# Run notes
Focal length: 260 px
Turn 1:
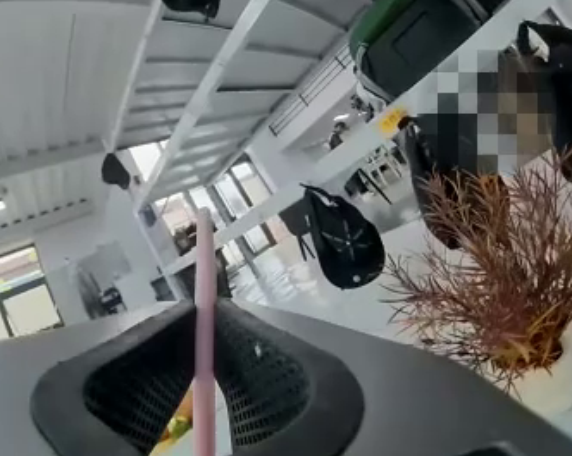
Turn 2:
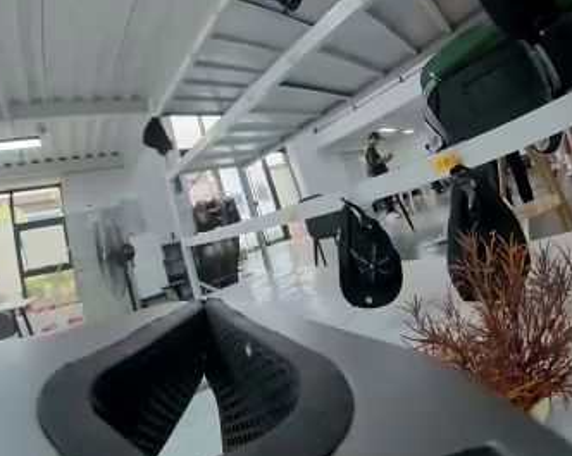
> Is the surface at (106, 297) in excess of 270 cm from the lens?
Yes
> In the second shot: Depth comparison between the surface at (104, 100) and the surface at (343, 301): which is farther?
surface at (104, 100)
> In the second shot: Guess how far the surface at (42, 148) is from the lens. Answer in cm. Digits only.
257.5
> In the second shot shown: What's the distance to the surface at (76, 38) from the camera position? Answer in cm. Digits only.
128.6
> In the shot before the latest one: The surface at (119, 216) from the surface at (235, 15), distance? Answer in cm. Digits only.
428.1
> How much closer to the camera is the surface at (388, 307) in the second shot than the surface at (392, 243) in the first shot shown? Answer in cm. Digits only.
26.4
